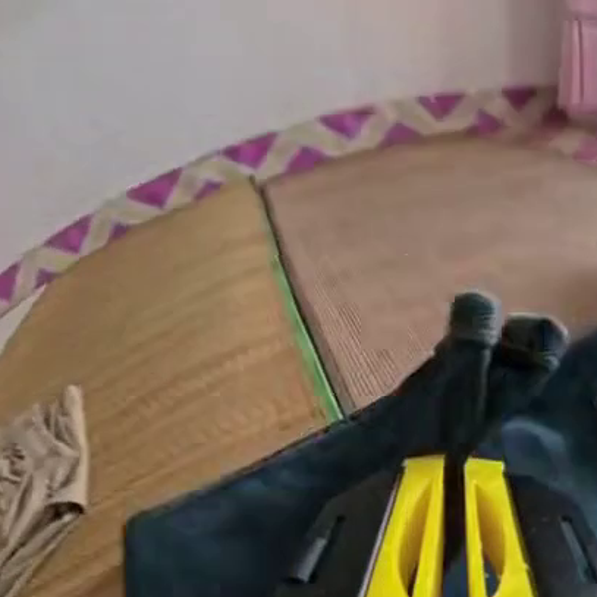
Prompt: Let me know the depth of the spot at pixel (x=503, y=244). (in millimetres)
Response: 659 millimetres

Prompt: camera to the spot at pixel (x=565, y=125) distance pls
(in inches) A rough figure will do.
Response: 69 inches

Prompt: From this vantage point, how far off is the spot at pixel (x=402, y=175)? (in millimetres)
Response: 1245 millimetres

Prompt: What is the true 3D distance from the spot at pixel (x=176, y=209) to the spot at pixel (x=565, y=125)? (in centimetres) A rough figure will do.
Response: 179 centimetres

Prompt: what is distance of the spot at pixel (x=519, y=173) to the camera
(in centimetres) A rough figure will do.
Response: 105 centimetres

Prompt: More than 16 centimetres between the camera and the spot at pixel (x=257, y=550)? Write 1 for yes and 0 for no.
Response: 1

